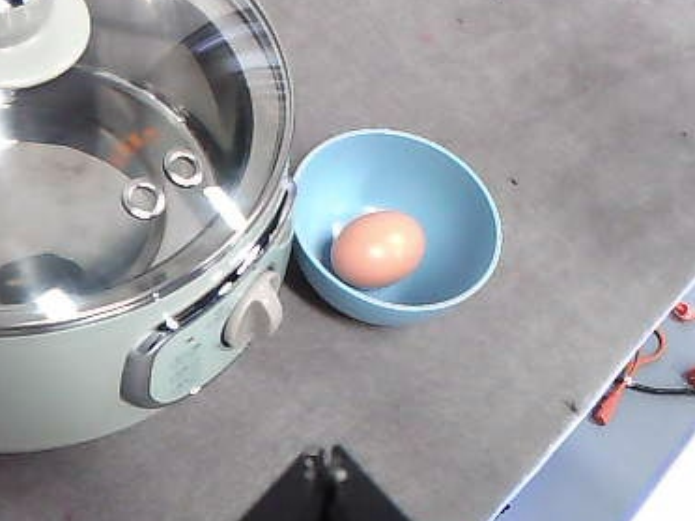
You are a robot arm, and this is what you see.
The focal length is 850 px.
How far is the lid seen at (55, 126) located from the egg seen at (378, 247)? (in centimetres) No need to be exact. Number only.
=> 19
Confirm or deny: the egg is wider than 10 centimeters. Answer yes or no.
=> no
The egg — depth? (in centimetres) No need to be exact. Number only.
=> 47
